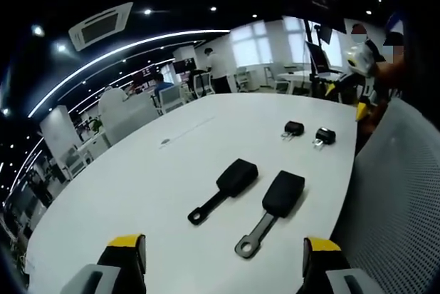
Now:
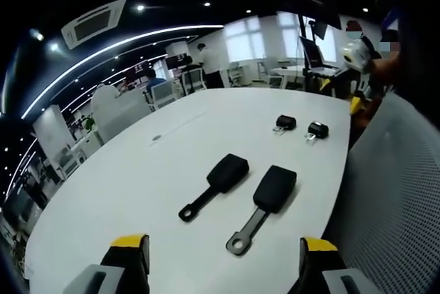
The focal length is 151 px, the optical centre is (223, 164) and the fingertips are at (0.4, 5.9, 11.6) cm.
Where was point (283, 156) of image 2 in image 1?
[290, 162]
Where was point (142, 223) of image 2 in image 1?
[149, 226]
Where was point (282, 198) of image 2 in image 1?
[290, 202]
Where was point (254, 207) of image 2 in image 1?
[263, 211]
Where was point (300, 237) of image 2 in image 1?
[304, 237]
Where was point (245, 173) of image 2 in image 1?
[254, 177]
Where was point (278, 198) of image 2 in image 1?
[286, 202]
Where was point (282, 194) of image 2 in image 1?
[291, 198]
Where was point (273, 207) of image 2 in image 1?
[282, 211]
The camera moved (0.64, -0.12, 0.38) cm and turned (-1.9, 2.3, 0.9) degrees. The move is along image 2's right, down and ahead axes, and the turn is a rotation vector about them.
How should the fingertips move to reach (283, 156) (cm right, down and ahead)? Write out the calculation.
Same point in image 1: (290, 162)
Lens distortion: small
With the camera's turn undone = (290, 162) rotated by (1.9, -2.3, -0.9) degrees = (283, 156)
Shift in x = 283 − 283 = 0 px, too small to triangulate
Depth ≈ 31.0 cm
Right of the camera ≈ 12.9 cm
Down from the camera ≈ -1.7 cm
Offset = (right, down, depth) − fingertips = (12.9, -1.7, 31.0) − (0.4, 5.9, 11.6) = (12.5, -7.6, 19.4) cm
If I closed now, would that point be between the fingertips? no
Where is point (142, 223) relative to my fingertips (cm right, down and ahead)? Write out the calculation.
Same point in image 1: (149, 226)
Lens distortion: too large to triangulate
Depth ≈ 25.0 cm
Right of the camera ≈ -15.9 cm
Down from the camera ≈ 11.6 cm
Offset = (right, down, depth) − fingertips = (-15.9, 11.6, 25.0) − (0.4, 5.9, 11.6) = (-16.3, 5.7, 13.4) cm
If I closed now, would that point be between the fingertips? no
